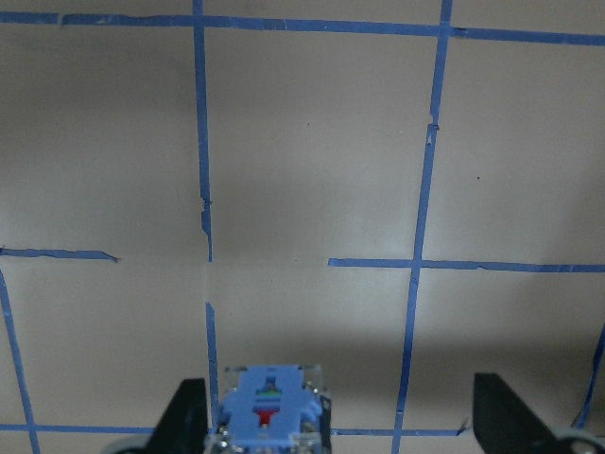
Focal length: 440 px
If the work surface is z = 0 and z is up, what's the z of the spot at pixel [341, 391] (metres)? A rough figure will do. ~0.00 metres.
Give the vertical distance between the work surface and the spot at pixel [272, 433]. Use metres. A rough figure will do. ~0.37 metres.
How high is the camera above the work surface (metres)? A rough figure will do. ~0.46 metres.
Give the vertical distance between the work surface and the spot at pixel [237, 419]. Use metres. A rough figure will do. ~0.36 metres.
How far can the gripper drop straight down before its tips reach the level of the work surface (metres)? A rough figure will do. ~0.33 metres.
